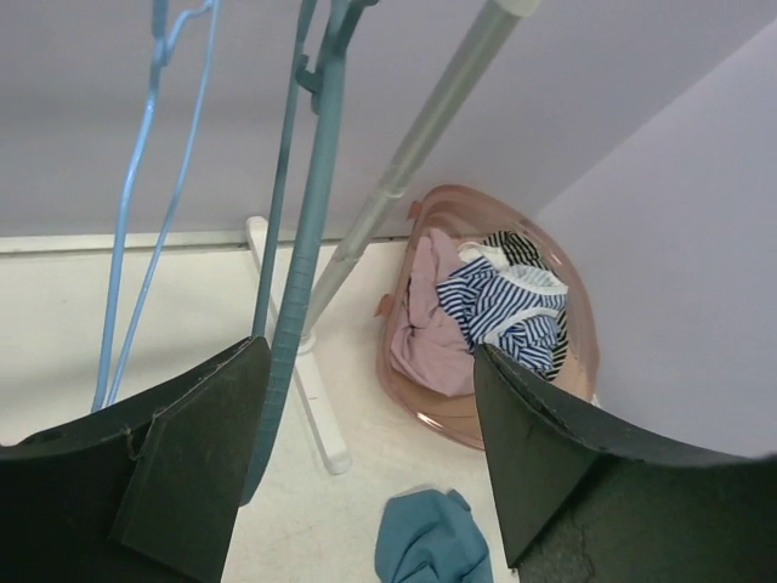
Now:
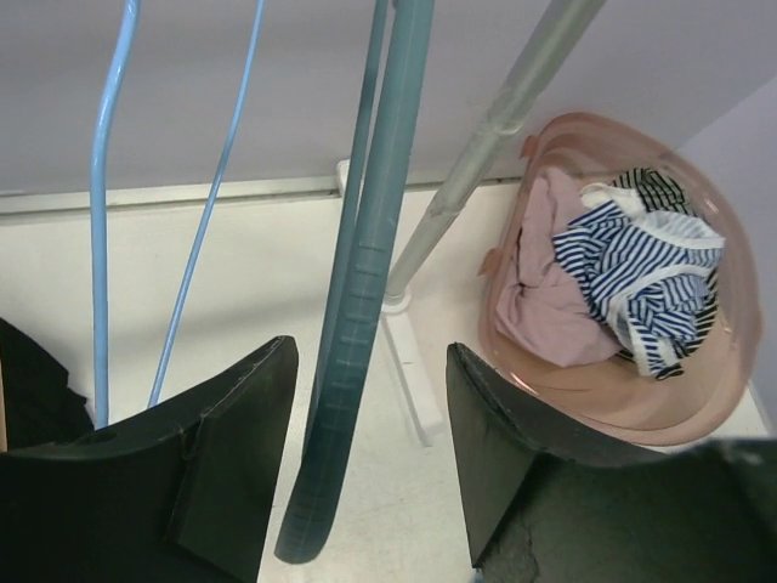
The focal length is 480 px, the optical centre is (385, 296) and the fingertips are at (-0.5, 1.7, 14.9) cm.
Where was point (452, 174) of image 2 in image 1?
[353, 227]
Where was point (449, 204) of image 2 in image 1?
[351, 251]
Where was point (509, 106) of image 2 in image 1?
[396, 178]
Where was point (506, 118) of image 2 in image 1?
[394, 186]
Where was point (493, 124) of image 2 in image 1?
[384, 190]
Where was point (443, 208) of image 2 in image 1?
[346, 255]
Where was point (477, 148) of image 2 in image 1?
[373, 207]
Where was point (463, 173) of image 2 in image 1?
[362, 225]
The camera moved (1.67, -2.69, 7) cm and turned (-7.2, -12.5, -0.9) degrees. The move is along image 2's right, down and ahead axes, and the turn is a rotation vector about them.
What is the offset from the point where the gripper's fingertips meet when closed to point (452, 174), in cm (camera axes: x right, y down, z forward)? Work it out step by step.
Match in image 1: (353, 227)
Lens distortion: small
With the camera's turn undone = (353, 227) rotated by (7.2, 12.5, 0.9) degrees = (461, 163)
Disparity in y = 163 - 174 = -11 px
Pixels from centre = 163 - 296 = -133 px
Depth = (focal length × move down - pixels from centre × move ahead) / disparity = (480 × (-2.69) - (-133) × 7) / (-11) = (-1291.2 - (-931)) / (-11) = -360.2 / (-11) = 32.7 cm
Right of the camera = (x - centre x) × depth / focal length = (452 - 385) × 32.7 / 480 = 4.6 cm
Down from the camera = (y - centre y) × depth / focal length = (174 - 296) × 32.7 / 480 = -8.3 cm
From the fingertips = (right, down, depth) - fingertips = (4.6, -8.3, 32.7) - (-0.5, 1.7, 14.9) = (5.1, -10.0, 17.8) cm
Would closing now pinch that exact spot? no
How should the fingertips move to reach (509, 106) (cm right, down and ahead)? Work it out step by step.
Match in image 1: (396, 178)
Lens distortion: small
With the camera's turn undone = (396, 178) rotated by (7.2, 12.5, 0.9) degrees = (508, 108)
Disparity in y = 108 - 106 = 2 px, too small to triangulate
Depth ≈ 25.3 cm
Right of the camera = (x - centre x) × depth / focal length = (509 - 385) × 25.3 / 480 = 6.5 cm
Down from the camera = (y - centre y) × depth / focal length = (106 - 296) × 25.3 / 480 = -10.0 cm
From the fingertips = (right, down, depth) - fingertips = (6.5, -10.0, 25.3) - (-0.5, 1.7, 14.9) = (7.0, -11.7, 10.4) cm
Would closing now pinch that exact spot? no
